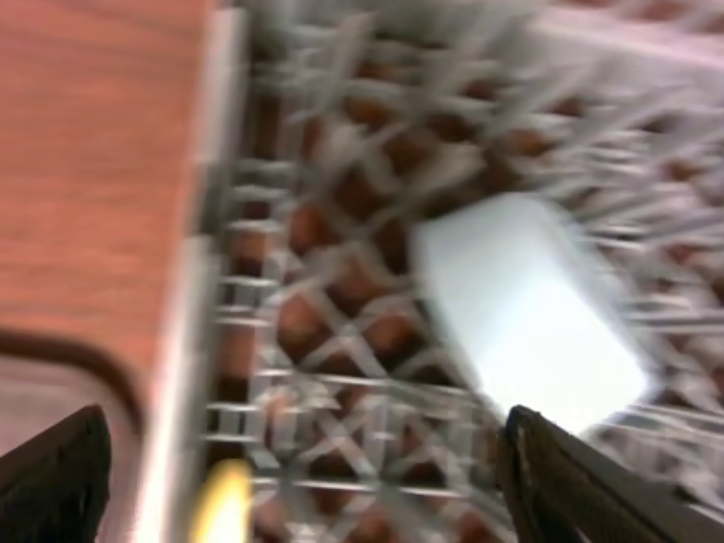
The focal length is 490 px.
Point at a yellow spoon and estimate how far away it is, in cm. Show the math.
Location: (220, 521)
Opposite edges: (198, 501), (251, 501)
Size in the image = 251 - 198 = 53 px
Real size ≈ 2.6 cm
Depth = focal length * real size / size in the image = 490 * 2.6 / 53 = 24.0 cm
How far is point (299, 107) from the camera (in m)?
0.287
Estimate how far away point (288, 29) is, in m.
0.285
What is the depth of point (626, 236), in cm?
30.2
